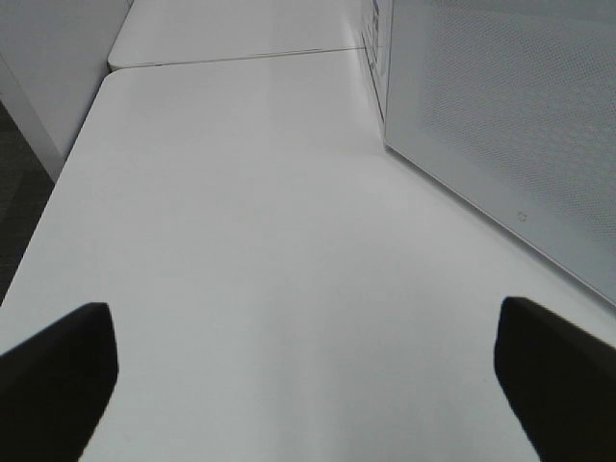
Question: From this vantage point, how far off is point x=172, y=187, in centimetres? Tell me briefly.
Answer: Roughly 49.9 centimeters from the viewpoint.

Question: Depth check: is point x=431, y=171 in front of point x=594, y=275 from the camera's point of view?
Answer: No.

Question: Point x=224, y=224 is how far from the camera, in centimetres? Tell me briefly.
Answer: 45.7 centimeters.

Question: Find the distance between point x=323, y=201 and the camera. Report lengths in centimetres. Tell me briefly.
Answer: Point x=323, y=201 sits about 46.9 centimeters away.

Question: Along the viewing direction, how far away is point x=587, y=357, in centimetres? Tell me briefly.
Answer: 8.8 centimeters.

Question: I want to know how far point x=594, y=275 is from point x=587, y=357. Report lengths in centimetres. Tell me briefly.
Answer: Straight line: 32.9 centimeters.

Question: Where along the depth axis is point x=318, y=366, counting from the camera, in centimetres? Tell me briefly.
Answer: It's 35.4 centimeters away.

